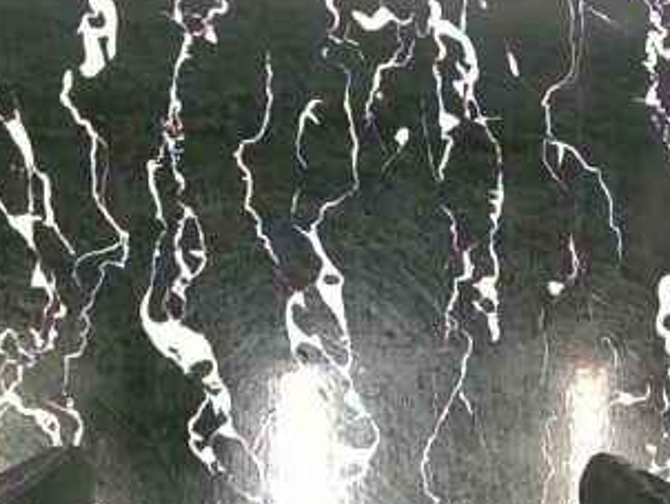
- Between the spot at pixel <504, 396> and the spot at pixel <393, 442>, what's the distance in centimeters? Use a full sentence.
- The direct distance between the spot at pixel <504, 396> and the spot at pixel <393, 442> works out to 5.2 cm.
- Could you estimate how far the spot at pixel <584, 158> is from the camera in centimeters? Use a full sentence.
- From where the picture was taken, the spot at pixel <584, 158> is about 37.7 cm away.
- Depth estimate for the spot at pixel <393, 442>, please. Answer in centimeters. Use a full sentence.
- The z-distance from the camera to the spot at pixel <393, 442> is 34.0 cm.
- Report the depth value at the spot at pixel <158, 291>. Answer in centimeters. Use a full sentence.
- The camera is separated from the spot at pixel <158, 291> by 32.6 cm.
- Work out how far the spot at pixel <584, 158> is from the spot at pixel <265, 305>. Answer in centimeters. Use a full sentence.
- Between the spot at pixel <584, 158> and the spot at pixel <265, 305>, the distance is 15.3 cm.
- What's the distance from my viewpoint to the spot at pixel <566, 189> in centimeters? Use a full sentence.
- The estimated depth of the spot at pixel <566, 189> from the camera is 37.3 cm.
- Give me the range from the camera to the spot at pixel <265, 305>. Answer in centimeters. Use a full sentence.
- In this image, the depth of the spot at pixel <265, 305> is roughly 33.5 cm.
